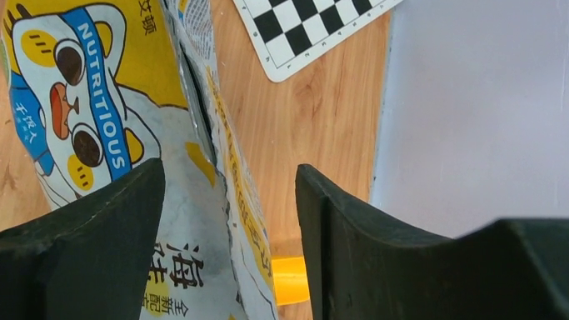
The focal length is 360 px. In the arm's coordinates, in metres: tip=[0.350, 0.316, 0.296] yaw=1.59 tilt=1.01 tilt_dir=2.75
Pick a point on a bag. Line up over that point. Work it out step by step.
Bag: pixel (107, 47)
Going straight down, the gripper lands at: (203, 165)
Gap right in the picture ≈ -0.037 m
Gap up in the picture ≈ 0.059 m
Picture right, in the arm's axes = (cos(yaw), sin(yaw)) = (cos(1.59), sin(1.59)) = (-0.019, 1.000)
Picture up, in the arm's axes = (-sin(yaw), cos(yaw)) = (-1.000, -0.019)
Move = gap right × picture right + gap up × picture up = -0.037 × (-0.019, 1.000) + 0.059 × (-1.000, -0.019) = (-0.058, -0.038) m
Target = tip + move = (0.350, 0.316) + (-0.058, -0.038) = (0.292, 0.278) m
Distance to move = √((-0.058)² + (-0.038)²) = 0.069 m
Lined up to begin with (within 0.02 m)? 0.069 ≥ 0.02, so no
